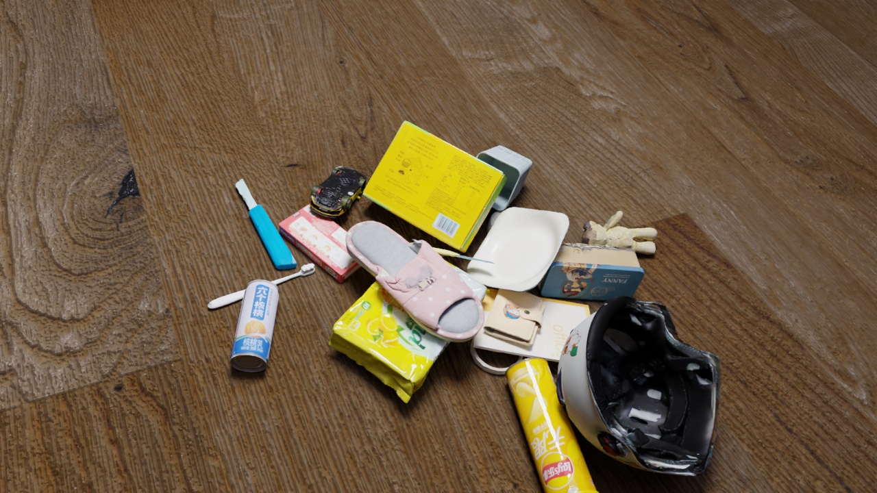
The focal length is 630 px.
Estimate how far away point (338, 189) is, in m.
1.129
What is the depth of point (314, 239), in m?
1.072
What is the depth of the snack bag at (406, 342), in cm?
99.0
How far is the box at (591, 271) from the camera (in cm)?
109.9
